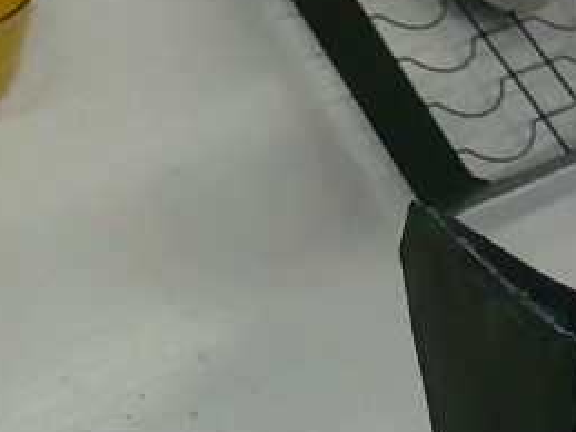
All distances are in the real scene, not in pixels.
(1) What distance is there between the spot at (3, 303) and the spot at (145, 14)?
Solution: About 20.8 cm
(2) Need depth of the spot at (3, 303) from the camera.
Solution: About 42.7 cm
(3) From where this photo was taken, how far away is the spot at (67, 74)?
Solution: About 49.5 cm
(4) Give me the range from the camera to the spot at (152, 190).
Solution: About 48.4 cm
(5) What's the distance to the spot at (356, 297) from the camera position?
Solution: About 50.2 cm
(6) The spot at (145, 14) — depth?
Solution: About 53.4 cm
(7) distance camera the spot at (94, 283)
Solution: About 44.9 cm
